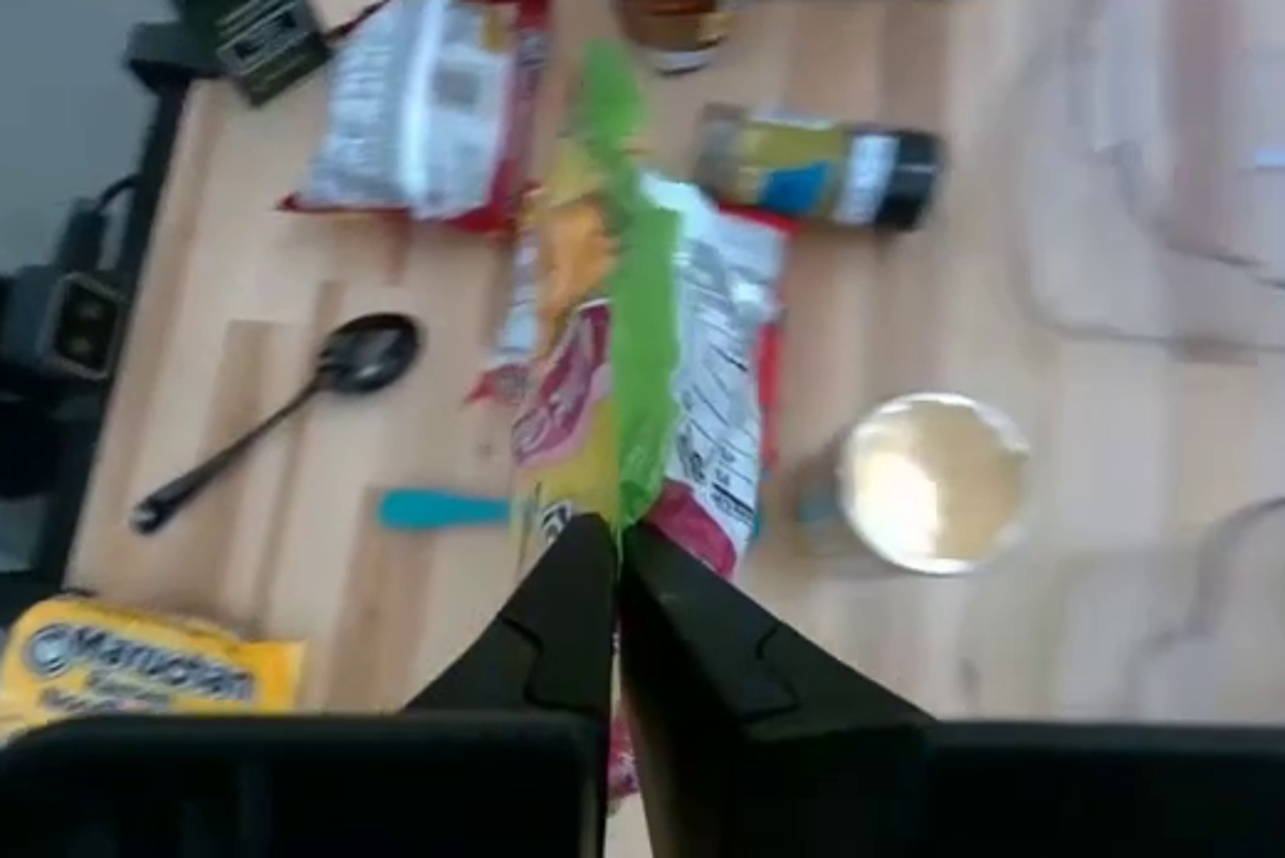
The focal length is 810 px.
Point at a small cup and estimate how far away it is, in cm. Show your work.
Pixel: (932, 483)
Edges: (904, 569), (922, 395)
Size in pixels = √((922 - 904)² + (569 - 395)²) = 175 px
Real size ≈ 5.6 cm
Depth = focal length · real size / size in pixels = 810 · 5.6 / 175 = 25.9 cm
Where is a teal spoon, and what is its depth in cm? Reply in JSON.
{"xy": [443, 510], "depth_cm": 37.1}
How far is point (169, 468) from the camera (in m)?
0.399
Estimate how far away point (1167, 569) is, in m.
0.340
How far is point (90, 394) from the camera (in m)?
0.408
